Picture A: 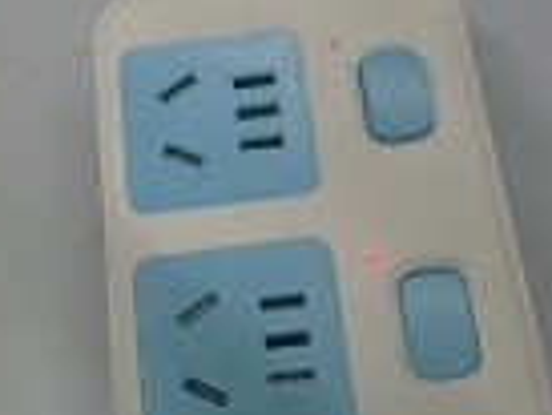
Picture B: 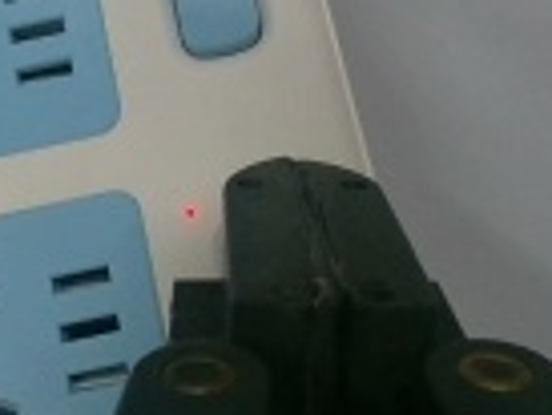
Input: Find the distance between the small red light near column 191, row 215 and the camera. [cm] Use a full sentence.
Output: The depth of the small red light near column 191, row 215 is 11.4 centimeters.
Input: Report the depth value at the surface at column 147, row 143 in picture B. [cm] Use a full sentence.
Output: The surface at column 147, row 143 in picture B is at a depth of 11.6 centimeters.
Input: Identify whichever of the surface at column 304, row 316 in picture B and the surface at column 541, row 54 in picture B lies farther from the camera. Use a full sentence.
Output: As for the surface at column 304, row 316 in picture B and the surface at column 541, row 54 in picture B, the farther away is the surface at column 541, row 54 in picture B.
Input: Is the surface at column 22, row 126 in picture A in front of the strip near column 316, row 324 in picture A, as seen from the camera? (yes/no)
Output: no
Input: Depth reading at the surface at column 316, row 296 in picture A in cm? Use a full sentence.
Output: The surface at column 316, row 296 in picture A lies at roughly 14.8 centimeters from the camera.
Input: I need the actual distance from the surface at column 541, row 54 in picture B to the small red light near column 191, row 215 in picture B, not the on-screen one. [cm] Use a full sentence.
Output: Going straight from the surface at column 541, row 54 in picture B to the small red light near column 191, row 215 in picture B covers 7.2 centimeters.
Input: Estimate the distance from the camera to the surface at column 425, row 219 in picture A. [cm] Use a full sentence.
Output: The surface at column 425, row 219 in picture A has a depth from the camera of 15.2 centimeters.
